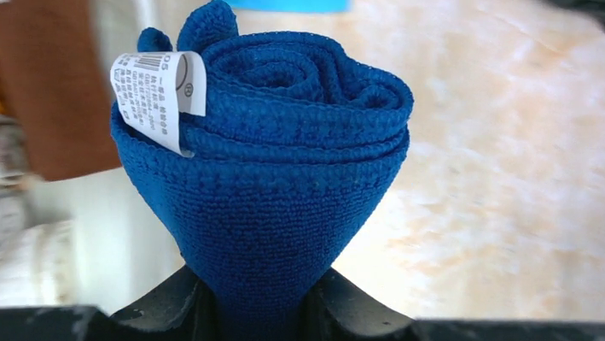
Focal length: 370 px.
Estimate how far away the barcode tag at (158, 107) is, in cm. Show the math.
Actual span: about 1.8 cm
Edge pixels: (158, 52), (158, 143)
Span in pixels = 143 - 52 = 91 px
Distance from the camera = focal length * actual span / span in pixels = 370 * 1.8 / 91 = 7.3 cm
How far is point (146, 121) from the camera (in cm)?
7.5
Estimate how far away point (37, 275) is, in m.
0.267
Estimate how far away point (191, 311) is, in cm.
7.7
